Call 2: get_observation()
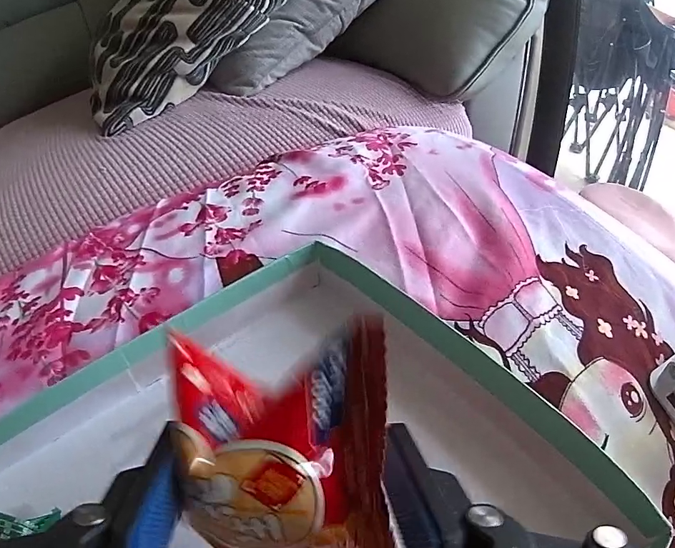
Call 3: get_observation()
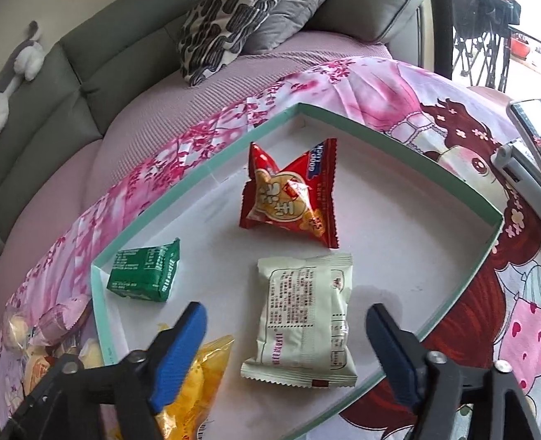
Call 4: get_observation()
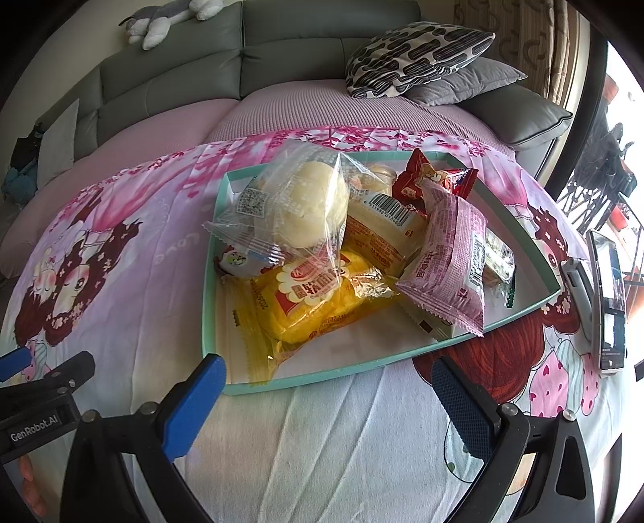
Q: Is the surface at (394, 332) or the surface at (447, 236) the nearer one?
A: surface at (447, 236)
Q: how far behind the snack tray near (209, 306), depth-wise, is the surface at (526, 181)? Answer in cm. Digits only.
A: 14.8
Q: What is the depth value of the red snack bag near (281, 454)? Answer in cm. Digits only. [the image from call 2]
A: 8.7
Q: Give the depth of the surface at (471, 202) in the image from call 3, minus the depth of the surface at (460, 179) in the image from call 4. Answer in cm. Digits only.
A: -6.6
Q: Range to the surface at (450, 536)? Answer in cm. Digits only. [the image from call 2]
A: 7.0
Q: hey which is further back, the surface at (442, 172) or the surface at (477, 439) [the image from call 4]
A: surface at (442, 172)
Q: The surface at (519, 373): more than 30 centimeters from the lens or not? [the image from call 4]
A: No.
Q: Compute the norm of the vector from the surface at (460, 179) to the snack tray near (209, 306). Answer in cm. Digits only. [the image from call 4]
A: 24.8
